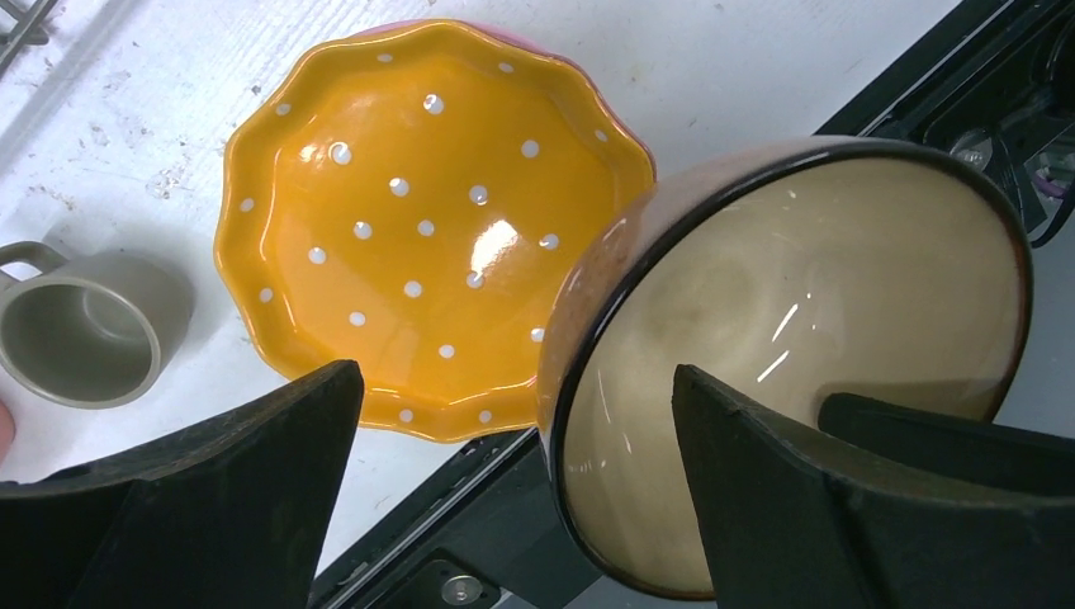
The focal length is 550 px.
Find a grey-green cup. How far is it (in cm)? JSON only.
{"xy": [95, 317], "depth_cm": 28.0}
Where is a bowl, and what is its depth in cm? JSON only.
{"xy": [811, 269], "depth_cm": 16.5}
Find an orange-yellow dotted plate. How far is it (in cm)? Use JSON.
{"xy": [435, 164], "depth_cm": 23.9}
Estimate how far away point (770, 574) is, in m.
0.087
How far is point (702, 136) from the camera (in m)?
0.307
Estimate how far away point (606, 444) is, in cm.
16.7
